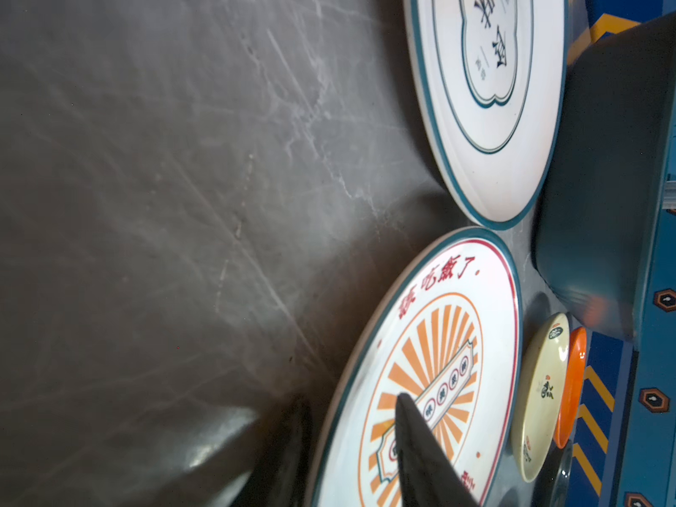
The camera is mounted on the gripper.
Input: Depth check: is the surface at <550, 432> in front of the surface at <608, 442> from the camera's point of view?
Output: Yes
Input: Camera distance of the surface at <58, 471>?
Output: It's roughly 61 mm from the lens.
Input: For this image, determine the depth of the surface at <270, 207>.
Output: I'd estimate 83 mm.
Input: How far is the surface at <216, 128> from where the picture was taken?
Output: Close to 71 mm.
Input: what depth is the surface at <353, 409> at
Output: Around 96 mm.
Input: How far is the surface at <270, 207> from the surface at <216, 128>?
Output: Approximately 23 mm.
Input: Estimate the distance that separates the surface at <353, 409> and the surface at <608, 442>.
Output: ~836 mm
